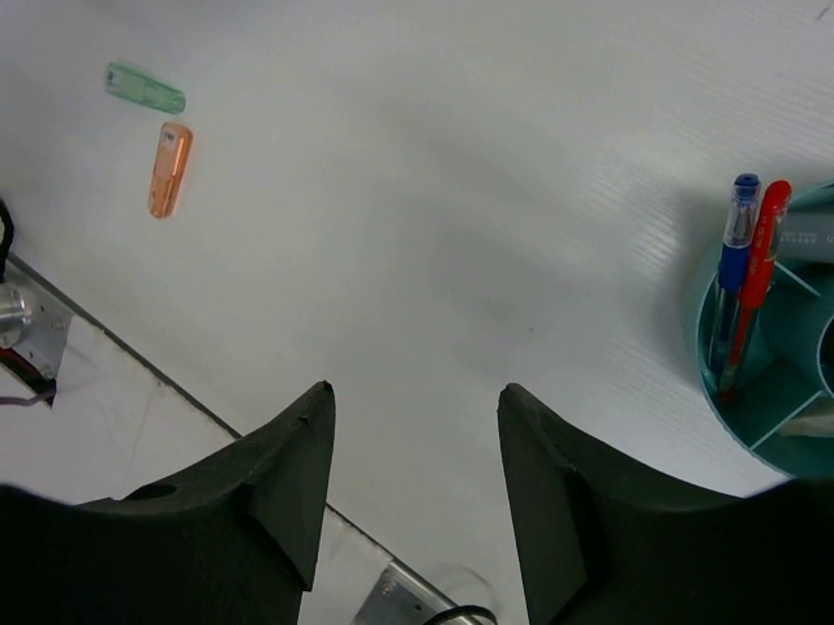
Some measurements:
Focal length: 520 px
**Question:** As seen from the camera, a string stretched from the red pen seen at <777, 195> to the gripper would run in which direction, left or right?
**Answer:** Left

**Question:** During a right-to-left gripper sweep in the camera's view, is the dark-blue pen seen at <739, 227> reached before or after the gripper's present spot?
**Answer:** Before

